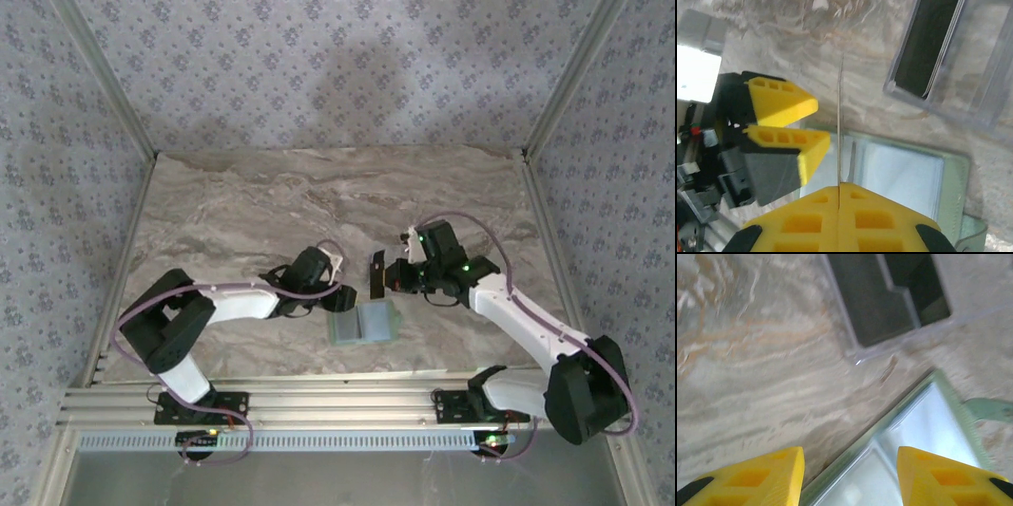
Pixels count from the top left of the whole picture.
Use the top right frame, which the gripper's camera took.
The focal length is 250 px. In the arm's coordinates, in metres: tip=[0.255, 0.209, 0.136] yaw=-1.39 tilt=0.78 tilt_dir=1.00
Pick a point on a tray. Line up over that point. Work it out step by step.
Tray: pixel (998, 83)
Going straight down, the gripper lands at: (930, 155)
Offset right in the image: about 0.046 m
Offset up in the image: about 0.051 m
Image right, in the arm's axes = (cos(yaw), sin(yaw)) = (cos(-1.39), sin(-1.39)) = (0.180, -0.984)
Image up, in the arm's axes = (-sin(yaw), cos(yaw)) = (0.984, 0.180)
Move = offset right * image right + offset up * image up = 0.046 * (0.180, -0.984) + 0.051 * (0.984, 0.180) = (0.058, -0.036) m
Target = tip + move = (0.255, 0.209) + (0.058, -0.036) = (0.313, 0.173) m
Length of the move = sqrt(0.058^2 + (-0.036)^2) = 0.068 m
Lined up before the move (within 0.02 m)? 0.068 >= 0.02, so no
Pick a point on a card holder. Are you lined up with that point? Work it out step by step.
Card holder: pixel (898, 182)
Going straight down, the gripper lands at: (930, 155)
Offset right in the image: about -0.026 m
Offset up in the image: about -0.024 m
Image right, in the arm's axes = (cos(yaw), sin(yaw)) = (cos(-1.39), sin(-1.39)) = (0.180, -0.984)
Image up, in the arm's axes = (-sin(yaw), cos(yaw)) = (0.984, 0.180)
Move = offset right * image right + offset up * image up = -0.026 * (0.180, -0.984) + (-0.024) * (0.984, 0.180) = (-0.028, 0.021) m
Target = tip + move = (0.255, 0.209) + (-0.028, 0.021) = (0.227, 0.230) m
Length of the move = sqrt((-0.028)^2 + 0.021^2) = 0.035 m
Lined up (within 0.02 m)? 0.035 >= 0.02, so no
